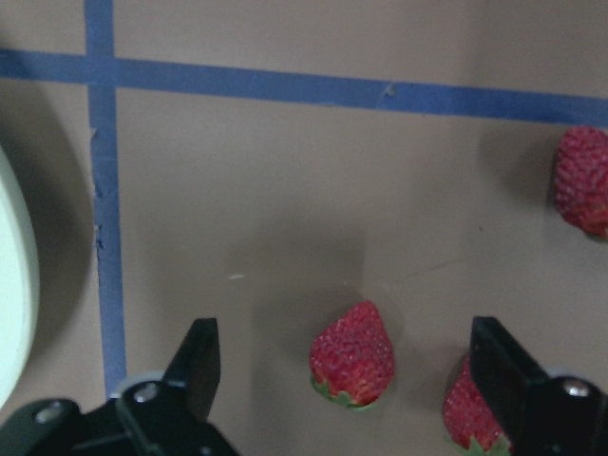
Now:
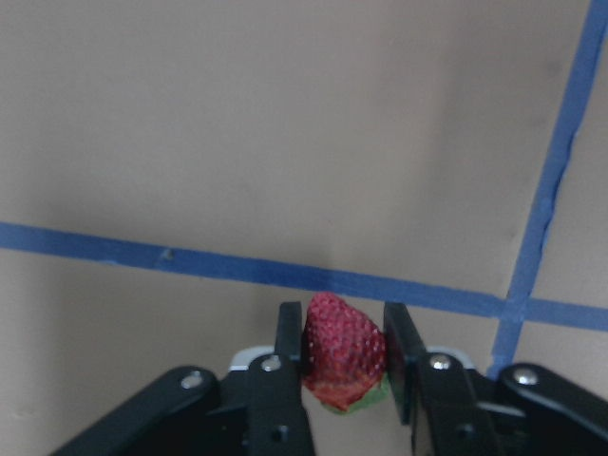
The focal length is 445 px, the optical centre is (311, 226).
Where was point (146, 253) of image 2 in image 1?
[367, 90]
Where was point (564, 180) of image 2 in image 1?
out of view
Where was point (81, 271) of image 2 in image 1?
[299, 116]
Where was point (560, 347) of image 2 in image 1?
out of view
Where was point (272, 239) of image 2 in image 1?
[503, 63]
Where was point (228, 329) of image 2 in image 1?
[451, 170]
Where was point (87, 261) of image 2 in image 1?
[306, 105]
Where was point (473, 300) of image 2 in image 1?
out of view
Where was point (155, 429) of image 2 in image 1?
on the gripper
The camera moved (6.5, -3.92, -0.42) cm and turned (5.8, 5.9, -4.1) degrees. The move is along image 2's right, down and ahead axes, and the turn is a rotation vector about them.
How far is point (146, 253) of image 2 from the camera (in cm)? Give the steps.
Same point in image 1: (367, 90)
Lens distortion: small
Without the rotation = (367, 90) rotated by (-5.8, -5.9, 4.1) degrees = (328, 141)
Shift in x = 328 - 146 = 182 px
Pixels from centre = 328 - 311 = 17 px
Depth = (focal length * move right - pixels from centre * move ahead) / shift = (445 * 6.5 - 17 * (-0.42)) / 182 = (2892.5 - (-7.14)) / 182 = 2899.64 / 182 = 15.9 cm
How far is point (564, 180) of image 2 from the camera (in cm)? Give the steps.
Same point in image 1: out of view, so can't triangulate
Estimated depth ~ 16.2 cm
